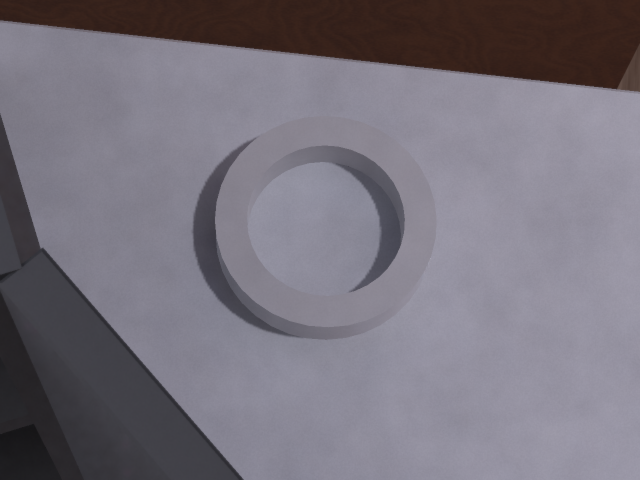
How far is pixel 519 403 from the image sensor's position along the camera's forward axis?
3.033 ft

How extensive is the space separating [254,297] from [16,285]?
453 millimetres

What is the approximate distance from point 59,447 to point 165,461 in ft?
0.70

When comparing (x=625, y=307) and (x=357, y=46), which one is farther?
(x=357, y=46)

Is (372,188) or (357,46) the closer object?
(372,188)

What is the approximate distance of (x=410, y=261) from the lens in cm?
91.8

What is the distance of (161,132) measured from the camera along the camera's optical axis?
37.74 inches

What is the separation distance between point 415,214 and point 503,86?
0.09 metres

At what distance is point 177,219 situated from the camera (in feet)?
3.10

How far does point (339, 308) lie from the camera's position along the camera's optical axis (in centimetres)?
91.0

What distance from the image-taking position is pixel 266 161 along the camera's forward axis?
93.1 cm

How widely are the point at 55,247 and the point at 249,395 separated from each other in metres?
0.12

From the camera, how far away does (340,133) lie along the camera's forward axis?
936 millimetres

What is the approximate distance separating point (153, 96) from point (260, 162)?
7.3 centimetres

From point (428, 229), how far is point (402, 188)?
24mm

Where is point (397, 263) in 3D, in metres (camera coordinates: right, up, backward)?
(0.037, -0.011, -0.918)

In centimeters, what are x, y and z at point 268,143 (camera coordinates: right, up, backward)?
(-2.5, 4.7, -93.3)

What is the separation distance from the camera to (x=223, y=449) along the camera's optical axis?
91.2 cm

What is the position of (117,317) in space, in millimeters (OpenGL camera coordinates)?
(-98, -38, -929)

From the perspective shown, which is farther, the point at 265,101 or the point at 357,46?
the point at 357,46

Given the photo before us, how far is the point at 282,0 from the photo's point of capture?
1422 mm
